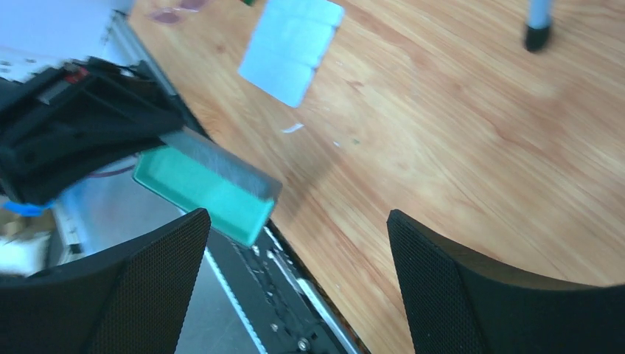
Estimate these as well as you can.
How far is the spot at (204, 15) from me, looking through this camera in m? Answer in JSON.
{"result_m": 0.538}
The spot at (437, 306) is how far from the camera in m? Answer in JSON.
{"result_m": 0.092}
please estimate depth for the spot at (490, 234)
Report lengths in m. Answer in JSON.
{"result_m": 0.278}
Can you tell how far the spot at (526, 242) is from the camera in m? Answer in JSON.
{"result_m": 0.263}
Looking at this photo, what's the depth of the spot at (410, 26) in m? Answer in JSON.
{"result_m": 0.328}
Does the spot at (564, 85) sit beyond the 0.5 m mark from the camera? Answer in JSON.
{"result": false}
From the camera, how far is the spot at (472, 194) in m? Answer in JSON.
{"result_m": 0.288}
